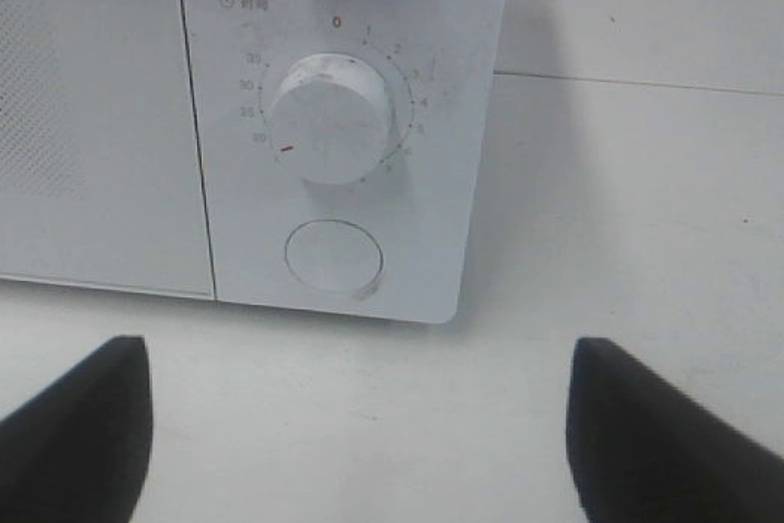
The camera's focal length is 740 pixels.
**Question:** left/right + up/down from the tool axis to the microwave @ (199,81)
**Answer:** Move 4.8 centimetres left and 2.2 centimetres up.

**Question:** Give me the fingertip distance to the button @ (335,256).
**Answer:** I'd put it at 15.0 centimetres.

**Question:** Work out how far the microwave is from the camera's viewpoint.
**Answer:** Somewhere near 23.6 centimetres.

